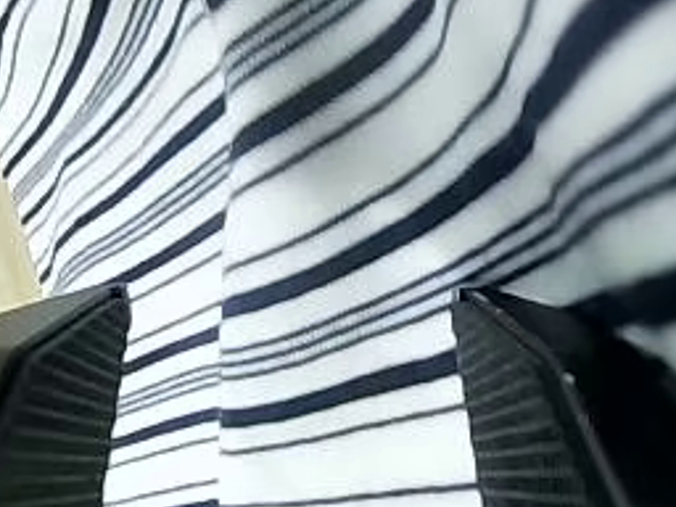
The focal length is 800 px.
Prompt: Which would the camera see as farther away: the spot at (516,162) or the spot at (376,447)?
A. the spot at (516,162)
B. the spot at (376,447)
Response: B.

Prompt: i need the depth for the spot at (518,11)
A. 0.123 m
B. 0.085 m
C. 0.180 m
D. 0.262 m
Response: B.

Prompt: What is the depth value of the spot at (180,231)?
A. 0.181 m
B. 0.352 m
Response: A.

